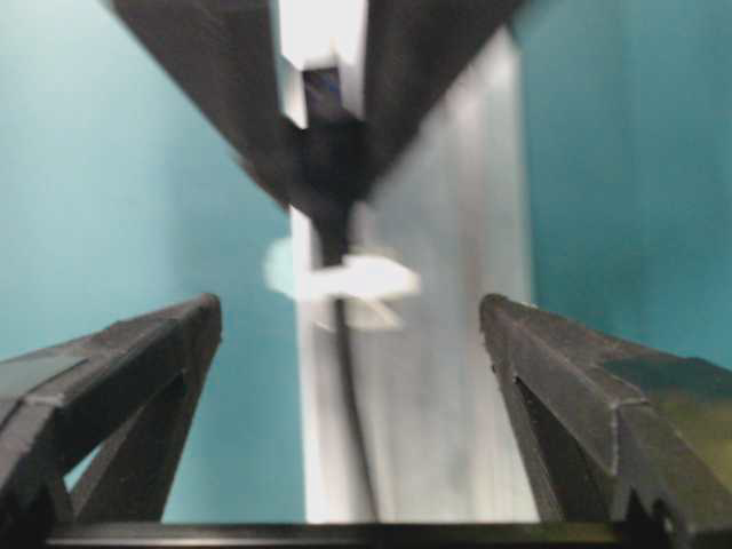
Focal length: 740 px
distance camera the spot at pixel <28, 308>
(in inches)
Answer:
8.5 inches
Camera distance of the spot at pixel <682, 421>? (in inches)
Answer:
3.2 inches
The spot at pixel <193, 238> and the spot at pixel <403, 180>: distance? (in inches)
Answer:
2.5 inches
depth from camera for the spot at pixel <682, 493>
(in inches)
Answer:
2.8 inches
